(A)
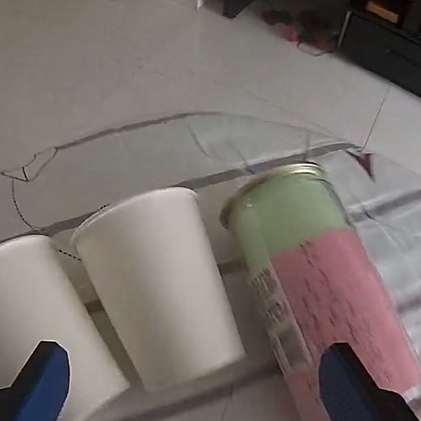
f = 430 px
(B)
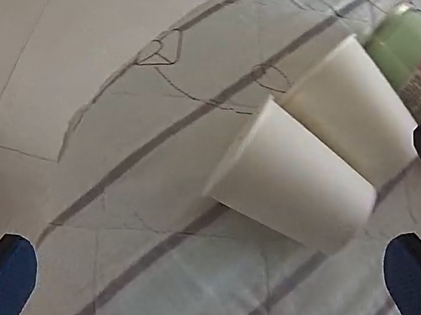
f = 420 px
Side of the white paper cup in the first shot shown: left.
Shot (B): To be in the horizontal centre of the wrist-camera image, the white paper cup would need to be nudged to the left.
